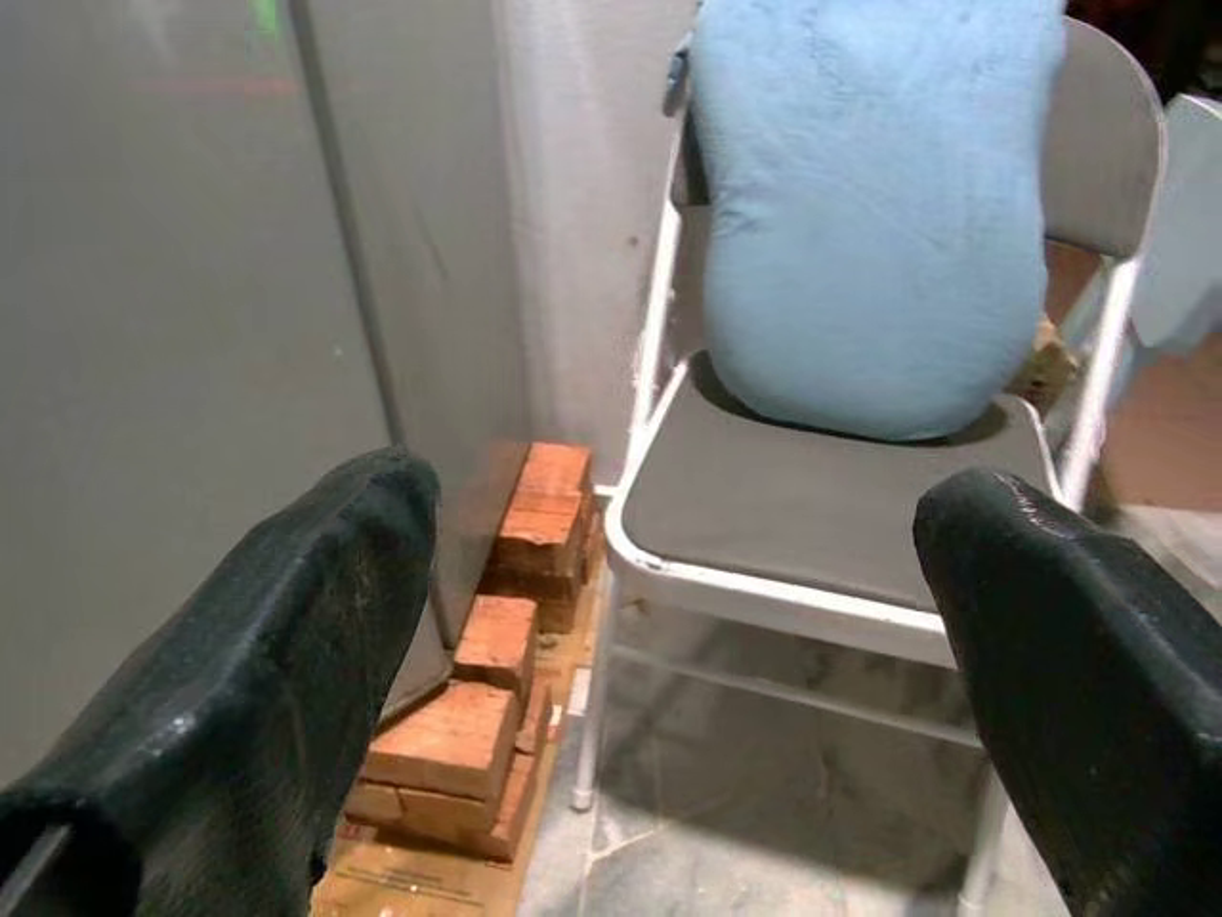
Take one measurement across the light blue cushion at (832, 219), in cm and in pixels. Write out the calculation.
Real span ≈ 28.4 cm
Edge pixels: (715, 219), (1041, 219)
Span in the image = 1041 - 715 = 326 px
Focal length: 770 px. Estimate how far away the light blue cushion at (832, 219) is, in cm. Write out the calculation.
Depth = focal length * real span / span in the image = 770 * 28.4 / 326 = 67.1 cm
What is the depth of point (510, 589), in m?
1.006
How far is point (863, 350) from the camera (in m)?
0.713
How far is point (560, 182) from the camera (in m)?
0.922
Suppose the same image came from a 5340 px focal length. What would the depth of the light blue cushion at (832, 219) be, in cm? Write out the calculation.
Depth = focal length * real span / span in the image = 5340 * 28.4 / 326 = 465.2 cm
